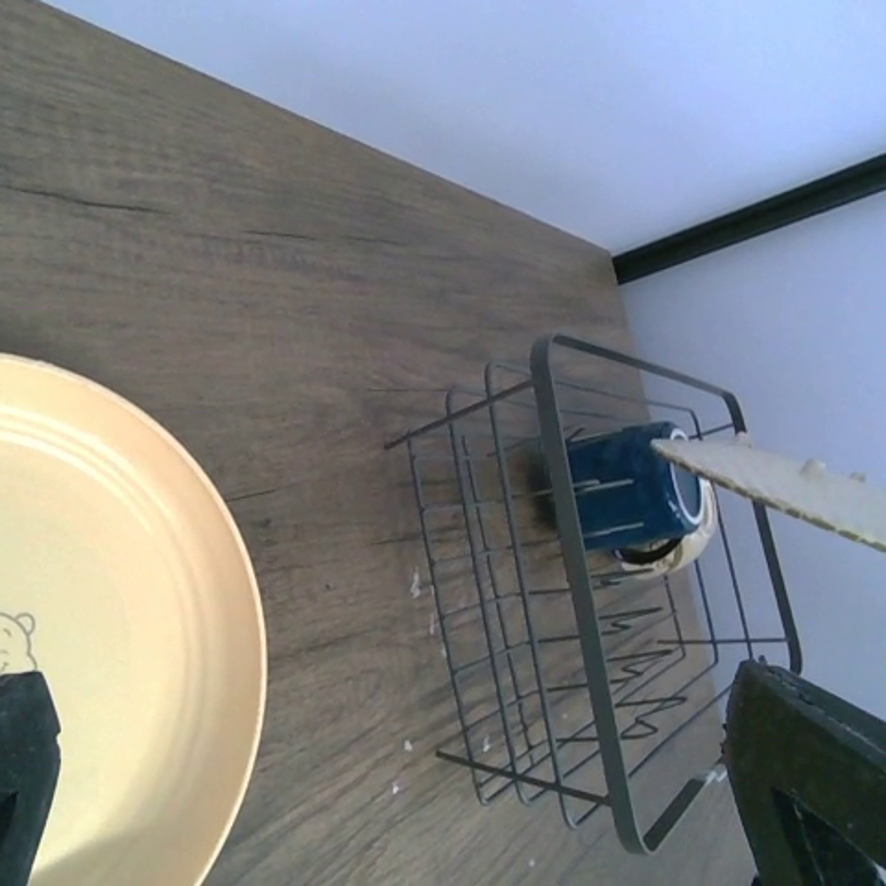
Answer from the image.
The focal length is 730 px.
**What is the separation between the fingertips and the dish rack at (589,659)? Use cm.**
25.4 cm

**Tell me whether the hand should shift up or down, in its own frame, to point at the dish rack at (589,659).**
down

